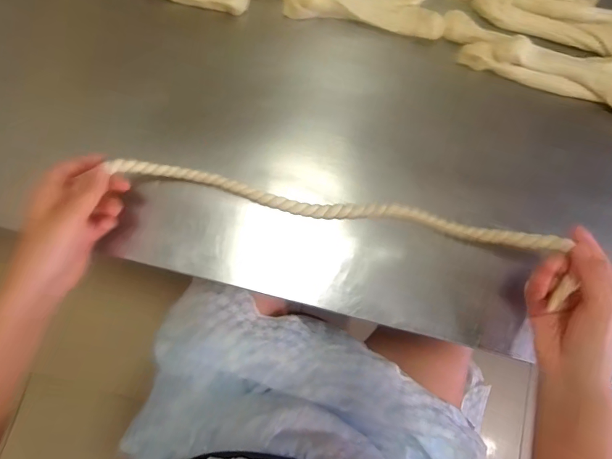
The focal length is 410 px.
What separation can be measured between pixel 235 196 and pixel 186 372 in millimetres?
249

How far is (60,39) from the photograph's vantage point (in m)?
1.215

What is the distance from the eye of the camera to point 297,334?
56.1 centimetres

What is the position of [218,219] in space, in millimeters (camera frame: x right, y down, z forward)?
(-93, -10, 431)

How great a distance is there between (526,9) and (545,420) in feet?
1.528

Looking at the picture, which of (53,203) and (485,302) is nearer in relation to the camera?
(53,203)

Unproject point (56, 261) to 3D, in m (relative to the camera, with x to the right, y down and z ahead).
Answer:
(-0.216, 0.028, 0.351)

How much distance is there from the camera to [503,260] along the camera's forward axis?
0.436 meters

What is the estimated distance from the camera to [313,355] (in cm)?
55.3

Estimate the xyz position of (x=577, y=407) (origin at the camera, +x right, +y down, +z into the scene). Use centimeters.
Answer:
(22.4, 14.7, 34.2)

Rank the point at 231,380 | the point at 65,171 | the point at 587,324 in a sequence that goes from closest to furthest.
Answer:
the point at 587,324 < the point at 65,171 < the point at 231,380

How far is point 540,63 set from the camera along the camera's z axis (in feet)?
1.556

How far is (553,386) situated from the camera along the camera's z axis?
0.361 meters

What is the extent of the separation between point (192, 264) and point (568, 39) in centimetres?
51.4

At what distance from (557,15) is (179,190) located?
1.646 ft

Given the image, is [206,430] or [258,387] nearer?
[206,430]

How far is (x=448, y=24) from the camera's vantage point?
48.7 centimetres

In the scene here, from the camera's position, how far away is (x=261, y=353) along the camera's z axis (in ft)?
1.731

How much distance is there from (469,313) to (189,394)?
0.354m

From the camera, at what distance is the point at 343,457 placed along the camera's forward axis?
1.466ft

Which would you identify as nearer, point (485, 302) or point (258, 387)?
point (485, 302)

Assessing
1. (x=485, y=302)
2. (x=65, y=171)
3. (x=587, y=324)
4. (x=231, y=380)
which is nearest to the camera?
(x=587, y=324)

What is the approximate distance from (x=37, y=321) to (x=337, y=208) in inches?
11.58
